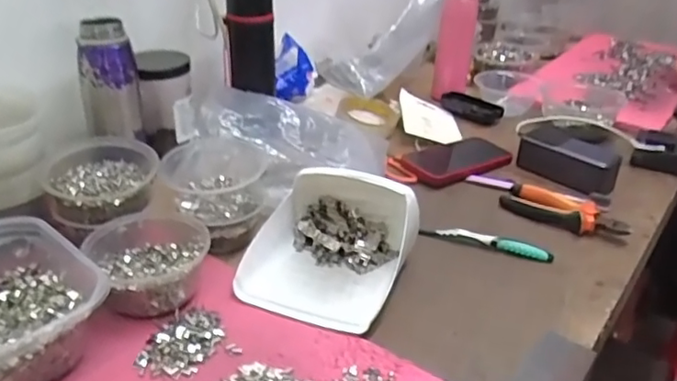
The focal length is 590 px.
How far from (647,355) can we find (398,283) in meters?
1.214

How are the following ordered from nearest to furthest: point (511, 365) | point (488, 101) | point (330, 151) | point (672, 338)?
point (511, 365), point (330, 151), point (488, 101), point (672, 338)

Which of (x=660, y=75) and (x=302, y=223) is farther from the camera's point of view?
(x=660, y=75)

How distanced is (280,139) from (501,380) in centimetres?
40.2

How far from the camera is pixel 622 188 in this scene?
2.720 feet

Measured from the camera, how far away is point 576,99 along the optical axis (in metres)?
1.023

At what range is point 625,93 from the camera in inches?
42.65

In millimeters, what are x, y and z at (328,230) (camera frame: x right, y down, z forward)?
(-11, 45, 656)

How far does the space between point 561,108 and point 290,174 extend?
458mm

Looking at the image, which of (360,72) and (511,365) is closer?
(511,365)

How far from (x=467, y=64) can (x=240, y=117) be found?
618 millimetres

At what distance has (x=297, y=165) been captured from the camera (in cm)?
75.5

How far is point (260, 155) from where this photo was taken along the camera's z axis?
0.741 m

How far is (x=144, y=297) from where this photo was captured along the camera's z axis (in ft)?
1.730

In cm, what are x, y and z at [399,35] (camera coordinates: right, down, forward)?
(11.0, -28.1, 106.7)

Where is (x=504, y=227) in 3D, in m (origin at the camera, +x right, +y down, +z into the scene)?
(0.207, 0.046, 0.740)

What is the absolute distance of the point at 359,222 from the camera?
662mm

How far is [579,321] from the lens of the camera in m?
0.582

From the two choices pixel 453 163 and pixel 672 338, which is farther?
pixel 672 338

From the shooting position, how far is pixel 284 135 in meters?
0.772

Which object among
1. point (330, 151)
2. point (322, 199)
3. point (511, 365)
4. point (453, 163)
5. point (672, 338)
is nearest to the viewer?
point (511, 365)

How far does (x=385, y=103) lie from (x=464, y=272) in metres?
0.409

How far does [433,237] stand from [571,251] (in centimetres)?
15.9
